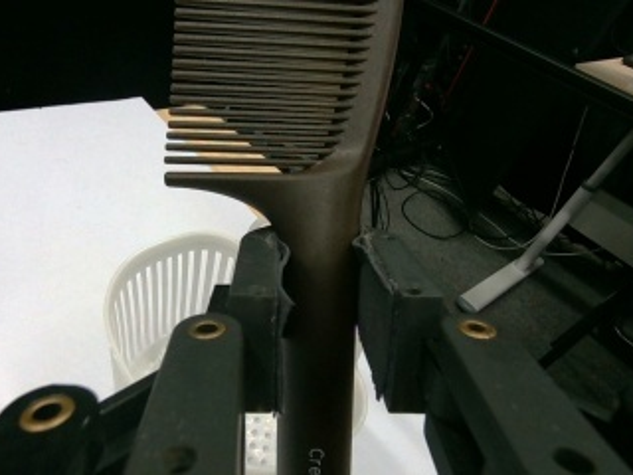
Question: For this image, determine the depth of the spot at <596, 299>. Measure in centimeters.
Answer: approx. 161.0 cm

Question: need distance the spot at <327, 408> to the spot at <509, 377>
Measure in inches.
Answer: approx. 2.0 in

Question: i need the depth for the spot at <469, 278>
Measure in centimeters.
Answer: approx. 152.9 cm

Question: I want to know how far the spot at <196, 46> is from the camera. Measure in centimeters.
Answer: approx. 9.2 cm

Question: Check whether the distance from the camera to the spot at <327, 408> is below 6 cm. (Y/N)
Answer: N

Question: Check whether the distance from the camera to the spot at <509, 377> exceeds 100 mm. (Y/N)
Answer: N

